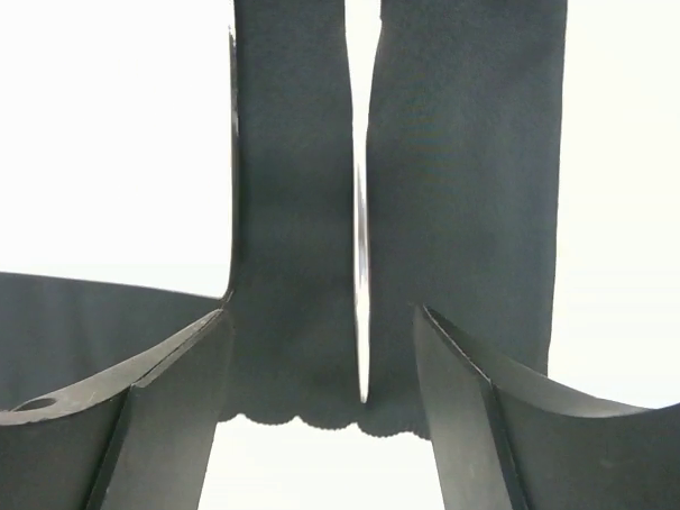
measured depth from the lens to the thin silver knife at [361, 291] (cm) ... 23
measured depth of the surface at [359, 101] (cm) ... 20
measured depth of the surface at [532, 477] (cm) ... 6
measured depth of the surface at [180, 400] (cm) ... 10
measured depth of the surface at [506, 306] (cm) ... 22
